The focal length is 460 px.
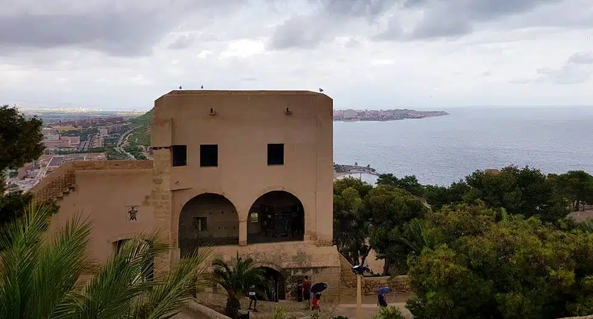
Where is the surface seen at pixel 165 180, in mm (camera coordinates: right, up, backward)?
(-4468, -720, -15705)

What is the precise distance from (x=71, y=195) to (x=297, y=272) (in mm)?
7892

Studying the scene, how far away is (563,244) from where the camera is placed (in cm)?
942

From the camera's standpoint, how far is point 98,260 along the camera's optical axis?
50.0 ft

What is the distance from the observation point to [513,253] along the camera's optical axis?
9236 millimetres

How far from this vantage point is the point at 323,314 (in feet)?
45.2

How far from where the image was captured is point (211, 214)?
1849cm

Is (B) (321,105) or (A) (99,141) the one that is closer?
(B) (321,105)

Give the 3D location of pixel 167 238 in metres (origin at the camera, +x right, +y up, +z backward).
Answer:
(-4.40, -2.67, -15.62)

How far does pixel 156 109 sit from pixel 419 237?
10677 millimetres

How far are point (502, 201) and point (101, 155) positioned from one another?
2369 cm

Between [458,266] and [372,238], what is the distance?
439 inches

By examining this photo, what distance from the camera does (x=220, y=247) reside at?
16.4 meters

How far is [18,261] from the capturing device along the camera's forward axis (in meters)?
4.56

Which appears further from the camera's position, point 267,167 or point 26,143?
point 267,167

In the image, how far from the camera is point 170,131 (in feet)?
51.6

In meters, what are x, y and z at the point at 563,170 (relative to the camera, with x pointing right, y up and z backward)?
(46.12, -1.85, -78.97)

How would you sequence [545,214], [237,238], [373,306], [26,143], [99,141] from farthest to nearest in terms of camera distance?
1. [99,141]
2. [545,214]
3. [237,238]
4. [373,306]
5. [26,143]

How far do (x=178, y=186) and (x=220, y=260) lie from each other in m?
3.29

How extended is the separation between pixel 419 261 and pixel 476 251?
1343 millimetres

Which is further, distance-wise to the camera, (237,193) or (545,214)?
(545,214)

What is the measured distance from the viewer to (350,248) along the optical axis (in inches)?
933

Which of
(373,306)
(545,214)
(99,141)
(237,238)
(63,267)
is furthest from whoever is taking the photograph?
(99,141)
